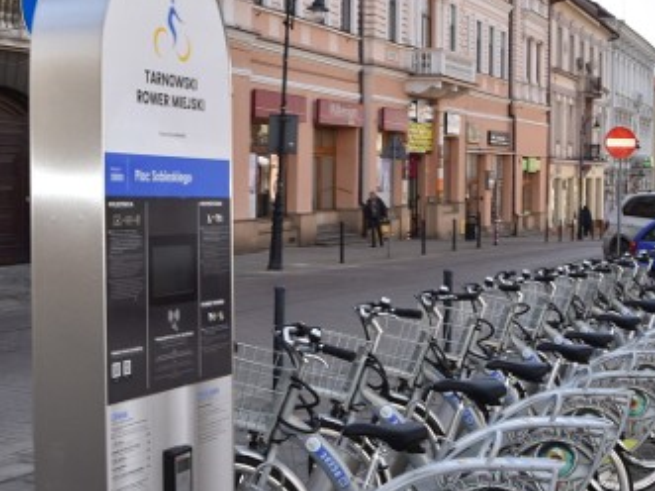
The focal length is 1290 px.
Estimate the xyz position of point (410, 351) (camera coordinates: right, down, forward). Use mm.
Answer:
(406, 518, 6379)

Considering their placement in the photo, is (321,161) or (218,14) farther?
(321,161)

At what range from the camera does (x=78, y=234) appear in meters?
2.83

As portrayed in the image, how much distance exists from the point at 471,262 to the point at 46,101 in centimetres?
2809

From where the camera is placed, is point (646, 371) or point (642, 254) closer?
point (646, 371)

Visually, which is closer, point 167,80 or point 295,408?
point 167,80

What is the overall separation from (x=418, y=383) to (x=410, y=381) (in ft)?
0.27

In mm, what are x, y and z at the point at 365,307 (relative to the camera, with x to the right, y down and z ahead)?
(196, 326, 6832)

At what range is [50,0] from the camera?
9.55 ft

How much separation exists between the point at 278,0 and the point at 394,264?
26.8 feet

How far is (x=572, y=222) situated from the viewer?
198 ft

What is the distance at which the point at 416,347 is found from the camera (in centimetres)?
631

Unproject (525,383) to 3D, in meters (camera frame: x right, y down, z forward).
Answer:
(1.06, 0.73, 6.98)

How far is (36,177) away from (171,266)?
0.39 meters

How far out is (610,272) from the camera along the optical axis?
11.8 m

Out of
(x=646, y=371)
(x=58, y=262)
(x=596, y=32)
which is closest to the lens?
(x=58, y=262)

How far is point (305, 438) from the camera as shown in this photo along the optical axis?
4.78m

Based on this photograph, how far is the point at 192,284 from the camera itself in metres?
3.14

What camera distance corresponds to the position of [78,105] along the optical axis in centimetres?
284

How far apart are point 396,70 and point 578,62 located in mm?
31125

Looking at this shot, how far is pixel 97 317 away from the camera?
2802mm

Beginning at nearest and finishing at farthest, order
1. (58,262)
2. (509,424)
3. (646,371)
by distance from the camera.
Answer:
1. (58,262)
2. (509,424)
3. (646,371)

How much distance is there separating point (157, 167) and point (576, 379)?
340 centimetres
